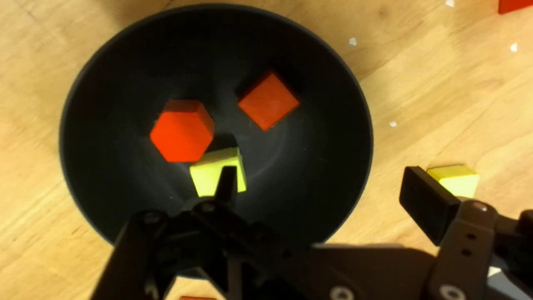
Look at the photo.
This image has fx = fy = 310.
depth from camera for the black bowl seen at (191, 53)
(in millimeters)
197mm
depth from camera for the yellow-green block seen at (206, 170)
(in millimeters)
208mm
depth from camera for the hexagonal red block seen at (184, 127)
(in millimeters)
193mm
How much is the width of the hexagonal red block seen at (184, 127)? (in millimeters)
35mm
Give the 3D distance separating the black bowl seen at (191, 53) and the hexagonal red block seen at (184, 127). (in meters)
0.049m
